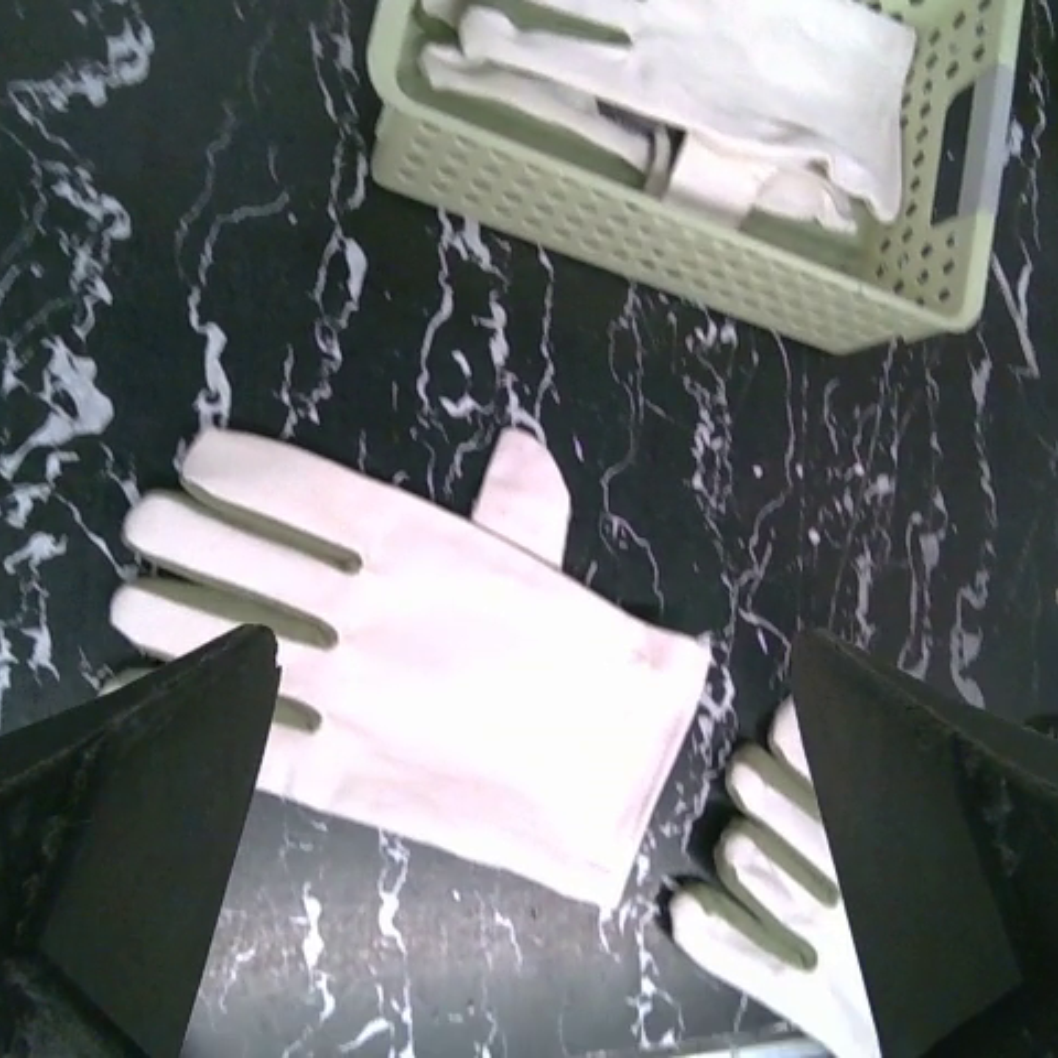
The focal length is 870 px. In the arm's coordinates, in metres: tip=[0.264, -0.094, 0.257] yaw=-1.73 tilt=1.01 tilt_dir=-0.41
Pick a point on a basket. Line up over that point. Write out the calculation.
Basket: at (818, 298)
Where the gripper would land: (331, 627)
Error right in the picture ≈ 0.213 m
Error up in the picture ≈ 0.156 m
Picture right, in the arm's axes = (cos(yaw), sin(yaw)) = (cos(-1.73), sin(-1.73)) = (-0.159, -0.987)
Picture up, in the arm's axes = (-sin(yaw), cos(yaw)) = (0.987, -0.159)
Move = error right × picture right + error up × picture up = 0.213 × (-0.159, -0.987) + 0.156 × (0.987, -0.159) = (0.120, -0.235) m
New position = tip + move = (0.264, -0.094) + (0.120, -0.235) = (0.384, -0.329) m
Length of the move = √(0.120² + (-0.235)²) = 0.264 m
Lined up already (within 0.02 m)? 0.264 ≥ 0.02, so no
